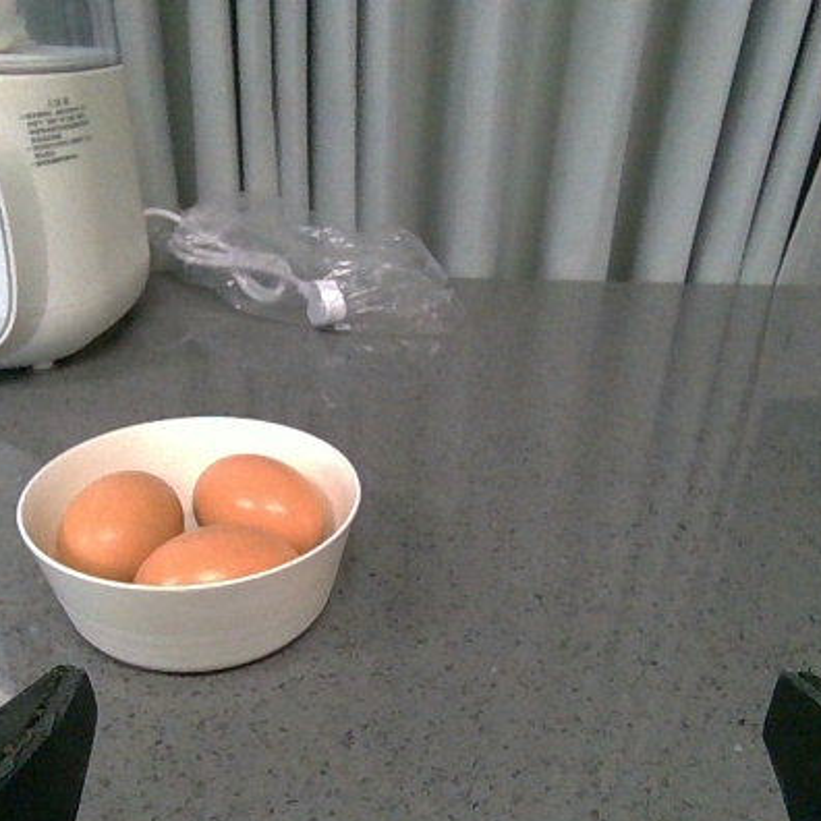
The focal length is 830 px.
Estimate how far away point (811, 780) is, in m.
0.09
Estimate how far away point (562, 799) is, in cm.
23.6
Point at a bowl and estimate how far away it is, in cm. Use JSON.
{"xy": [204, 627], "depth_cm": 25.5}
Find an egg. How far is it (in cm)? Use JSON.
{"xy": [245, 488], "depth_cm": 30.6}
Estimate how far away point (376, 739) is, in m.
0.26
